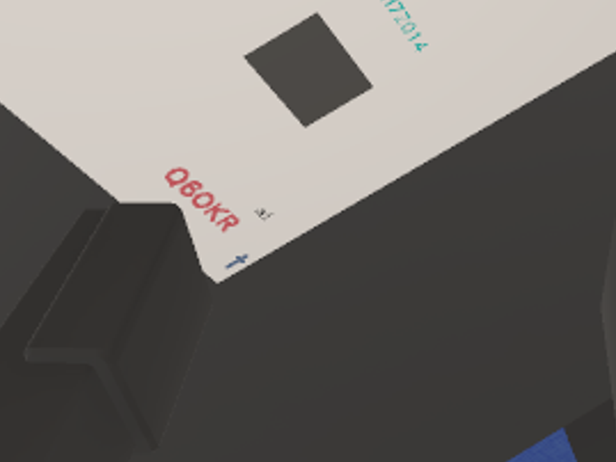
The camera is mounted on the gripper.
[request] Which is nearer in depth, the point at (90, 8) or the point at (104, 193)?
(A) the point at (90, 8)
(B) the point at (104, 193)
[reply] A
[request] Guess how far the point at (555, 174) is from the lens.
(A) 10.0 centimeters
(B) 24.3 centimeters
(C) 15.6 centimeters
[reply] B
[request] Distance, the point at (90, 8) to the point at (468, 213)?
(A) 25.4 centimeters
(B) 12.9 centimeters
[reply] B
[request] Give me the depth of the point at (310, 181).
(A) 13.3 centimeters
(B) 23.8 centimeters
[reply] B
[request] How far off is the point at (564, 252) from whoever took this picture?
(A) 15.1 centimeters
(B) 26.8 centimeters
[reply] B
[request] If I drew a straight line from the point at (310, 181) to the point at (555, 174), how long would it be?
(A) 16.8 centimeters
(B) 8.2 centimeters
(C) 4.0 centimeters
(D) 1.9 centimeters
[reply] B
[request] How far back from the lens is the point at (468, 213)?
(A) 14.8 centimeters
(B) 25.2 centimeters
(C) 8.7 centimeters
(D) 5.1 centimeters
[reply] B
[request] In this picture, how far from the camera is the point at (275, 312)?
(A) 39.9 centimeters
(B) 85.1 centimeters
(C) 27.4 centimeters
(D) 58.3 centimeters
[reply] C
